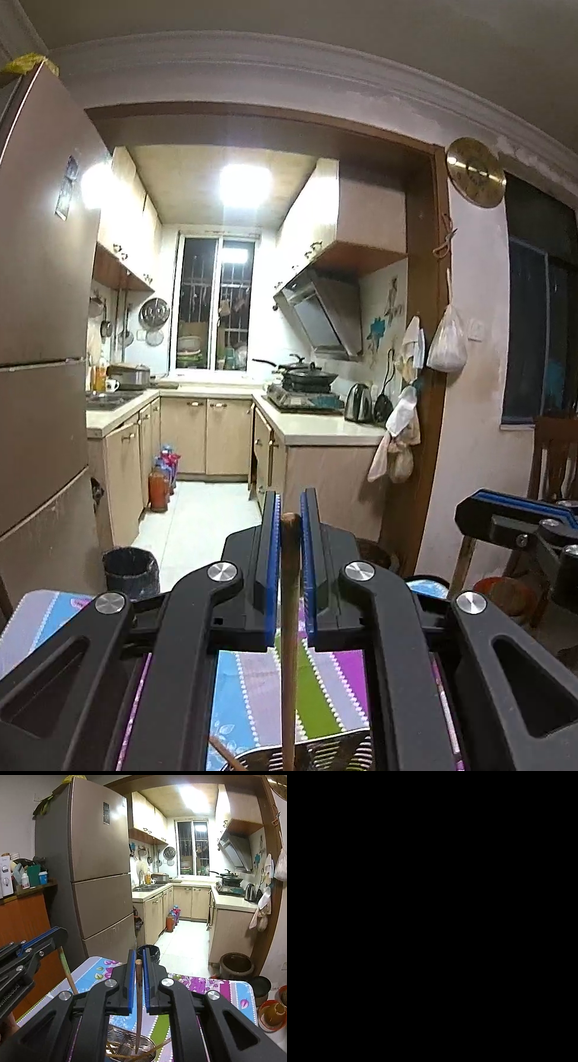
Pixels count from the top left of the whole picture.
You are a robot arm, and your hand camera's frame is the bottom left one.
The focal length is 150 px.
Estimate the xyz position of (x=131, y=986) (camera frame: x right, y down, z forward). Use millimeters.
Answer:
(-7, 39, 78)

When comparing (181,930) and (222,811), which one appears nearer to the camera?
(222,811)

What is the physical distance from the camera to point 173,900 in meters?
2.92

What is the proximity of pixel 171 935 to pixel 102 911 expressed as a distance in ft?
5.67

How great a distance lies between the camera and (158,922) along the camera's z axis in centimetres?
221.1

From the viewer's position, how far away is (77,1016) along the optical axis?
0.06 m

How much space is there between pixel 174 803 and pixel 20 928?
2.81 m

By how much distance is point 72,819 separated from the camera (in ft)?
1.99

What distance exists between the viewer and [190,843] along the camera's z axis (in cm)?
294.4

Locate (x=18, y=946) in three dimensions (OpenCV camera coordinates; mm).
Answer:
(-134, 30, 114)

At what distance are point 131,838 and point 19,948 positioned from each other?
2.45 m

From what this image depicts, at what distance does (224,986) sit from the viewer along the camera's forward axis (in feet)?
1.54

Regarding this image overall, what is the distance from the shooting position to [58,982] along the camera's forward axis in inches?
36.24

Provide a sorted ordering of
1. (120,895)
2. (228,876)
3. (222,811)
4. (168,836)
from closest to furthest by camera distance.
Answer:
(120,895)
(222,811)
(228,876)
(168,836)

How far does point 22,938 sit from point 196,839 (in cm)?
350.4

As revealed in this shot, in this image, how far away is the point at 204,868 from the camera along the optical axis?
10.012ft

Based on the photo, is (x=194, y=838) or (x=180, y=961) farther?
(x=194, y=838)
